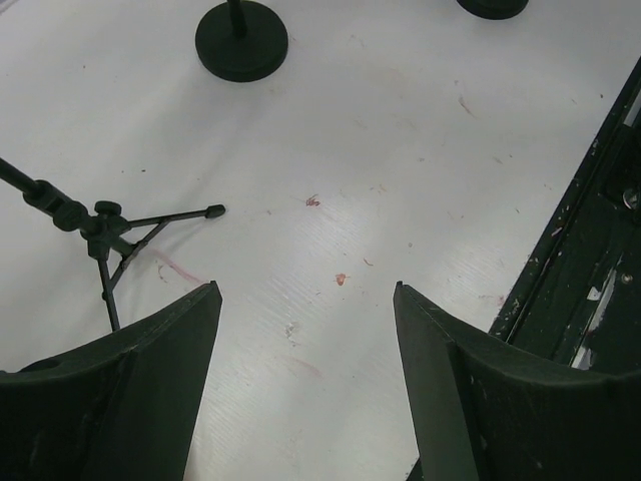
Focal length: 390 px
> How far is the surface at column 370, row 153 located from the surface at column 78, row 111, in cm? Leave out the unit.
34.9
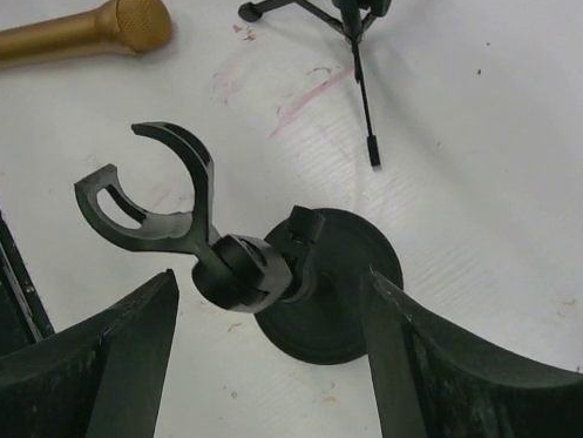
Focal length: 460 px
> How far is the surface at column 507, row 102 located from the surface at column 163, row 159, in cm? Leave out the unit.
28.0
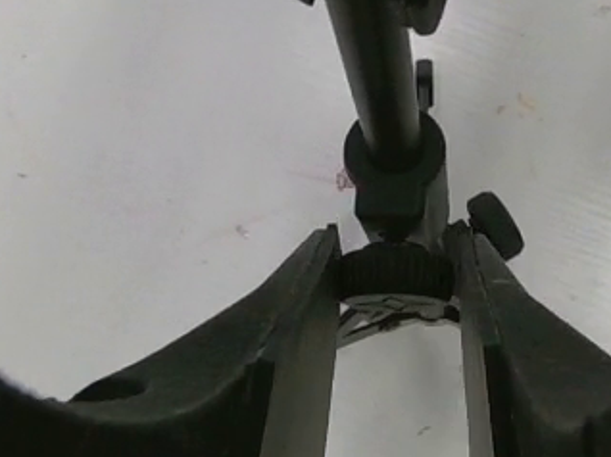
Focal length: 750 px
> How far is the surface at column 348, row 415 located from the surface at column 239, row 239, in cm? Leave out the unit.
8.1
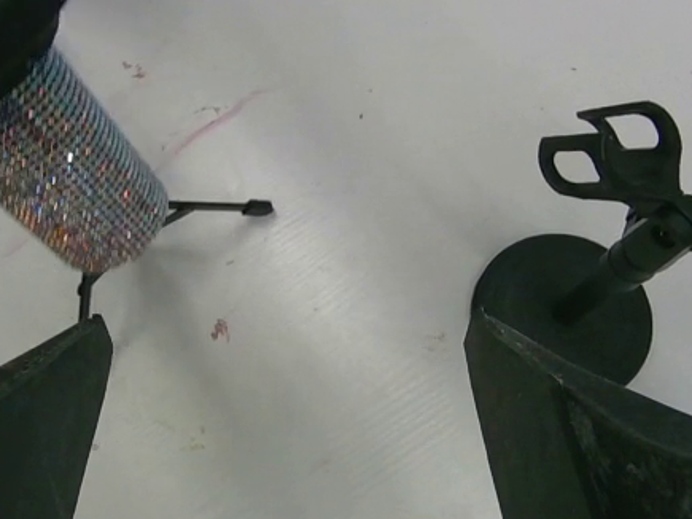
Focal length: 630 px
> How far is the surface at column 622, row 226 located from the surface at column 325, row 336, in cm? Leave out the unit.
22.3
